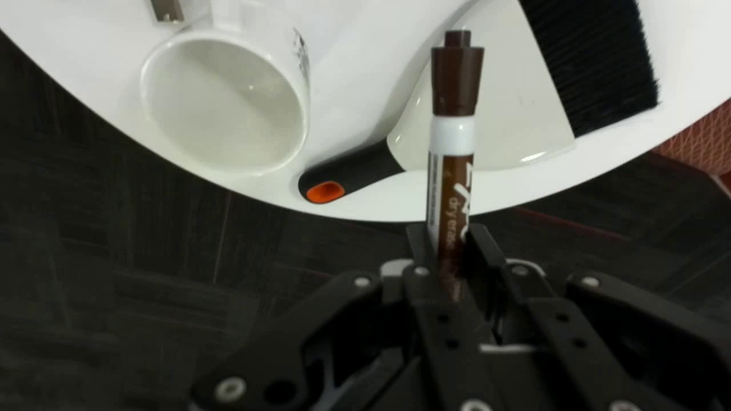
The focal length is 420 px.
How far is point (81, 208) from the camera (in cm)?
159.3
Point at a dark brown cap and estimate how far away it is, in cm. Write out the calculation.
Pixel: (455, 57)
Edges: (457, 31), (457, 116)
Apparent span = 116 − 31 = 85 px
Physical span ≈ 3.0 cm
Distance = focal length × physical span / apparent span = 420 × 3.0 / 85 = 14.8 cm
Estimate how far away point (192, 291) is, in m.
2.009
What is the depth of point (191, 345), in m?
2.396
